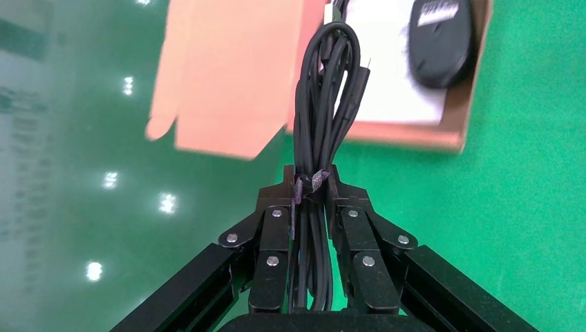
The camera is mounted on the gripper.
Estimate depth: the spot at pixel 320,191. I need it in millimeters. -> 155 mm.
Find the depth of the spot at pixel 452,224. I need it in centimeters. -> 27.8 cm.
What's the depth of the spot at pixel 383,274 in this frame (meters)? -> 0.089 m.
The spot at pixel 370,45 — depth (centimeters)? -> 32.1 cm.
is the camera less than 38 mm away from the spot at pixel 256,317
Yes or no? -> No.
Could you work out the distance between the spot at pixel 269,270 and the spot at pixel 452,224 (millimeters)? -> 243 mm.
